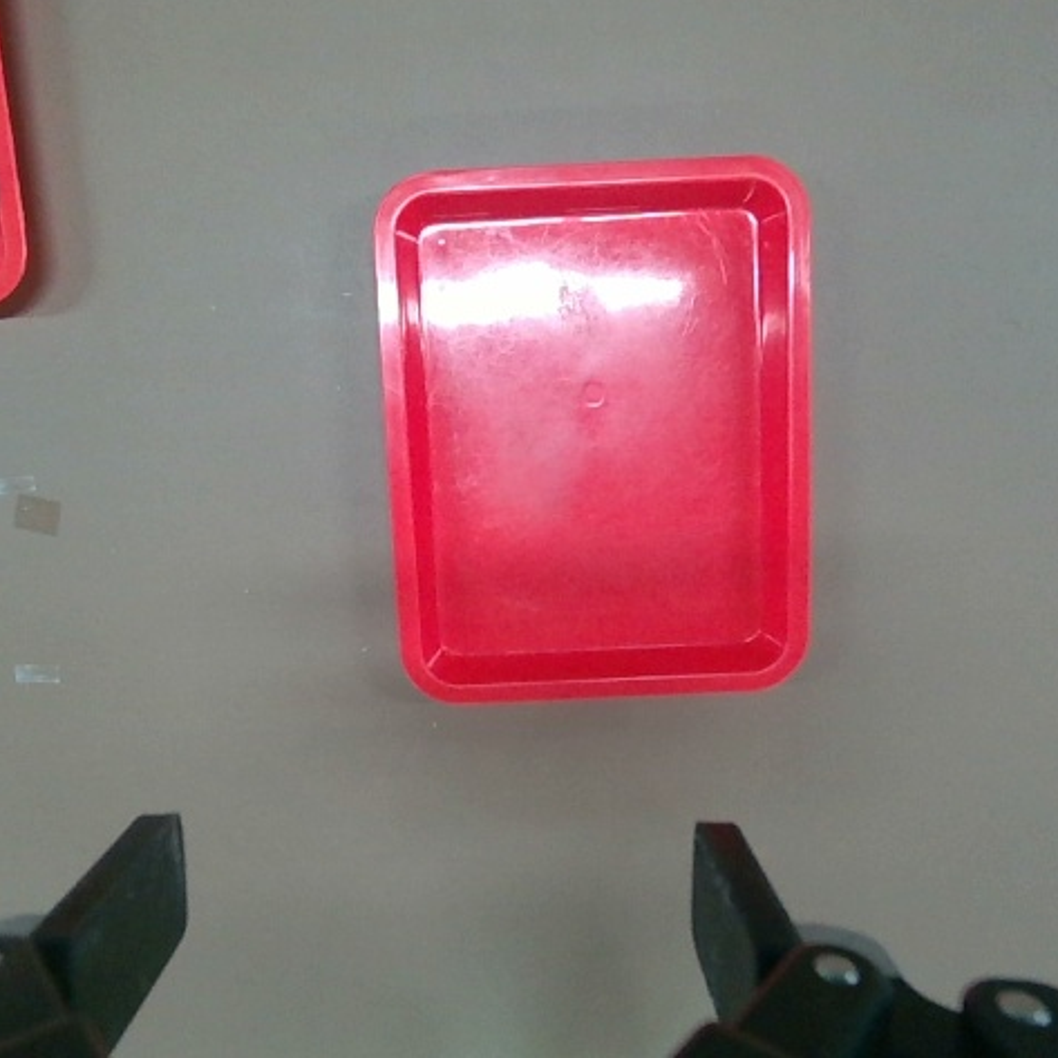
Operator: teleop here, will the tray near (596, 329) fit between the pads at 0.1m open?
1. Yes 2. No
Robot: 2. No
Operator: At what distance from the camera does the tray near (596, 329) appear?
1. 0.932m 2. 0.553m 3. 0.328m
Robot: 2. 0.553m
